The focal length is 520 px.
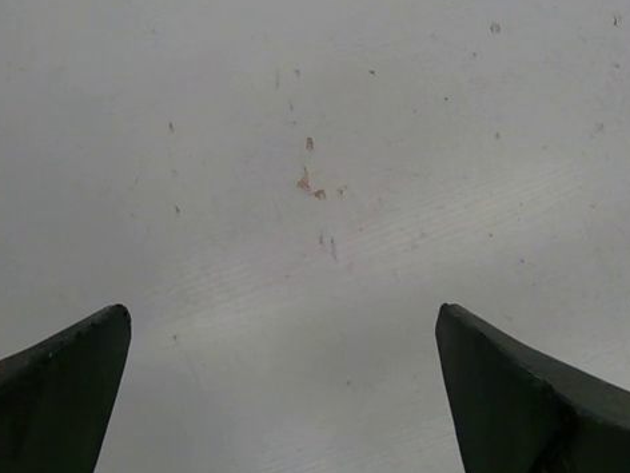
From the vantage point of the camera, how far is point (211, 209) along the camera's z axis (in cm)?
37.3

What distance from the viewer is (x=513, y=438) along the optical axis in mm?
96

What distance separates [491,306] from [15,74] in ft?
1.283

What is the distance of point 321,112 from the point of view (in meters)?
0.380

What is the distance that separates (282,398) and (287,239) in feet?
0.359

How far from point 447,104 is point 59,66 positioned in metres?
0.293

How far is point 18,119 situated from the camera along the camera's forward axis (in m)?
0.384

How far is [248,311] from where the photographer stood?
36.5 cm

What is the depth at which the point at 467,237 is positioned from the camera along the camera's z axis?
1.207 feet

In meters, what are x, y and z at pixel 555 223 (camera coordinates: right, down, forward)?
(0.171, -0.009, 0.368)

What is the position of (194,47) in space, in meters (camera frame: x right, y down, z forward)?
(-0.091, -0.142, 0.387)

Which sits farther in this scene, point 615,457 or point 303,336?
point 303,336

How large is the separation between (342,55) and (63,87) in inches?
8.30

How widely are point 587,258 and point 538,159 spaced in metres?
0.078

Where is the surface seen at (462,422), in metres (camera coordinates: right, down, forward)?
(0.036, 0.045, 0.126)

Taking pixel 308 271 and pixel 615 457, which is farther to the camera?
pixel 308 271

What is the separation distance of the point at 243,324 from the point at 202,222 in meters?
0.078

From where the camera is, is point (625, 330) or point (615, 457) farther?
point (625, 330)

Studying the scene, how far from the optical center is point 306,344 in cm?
36.2

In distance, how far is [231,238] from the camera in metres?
0.371

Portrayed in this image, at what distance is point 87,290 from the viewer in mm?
369
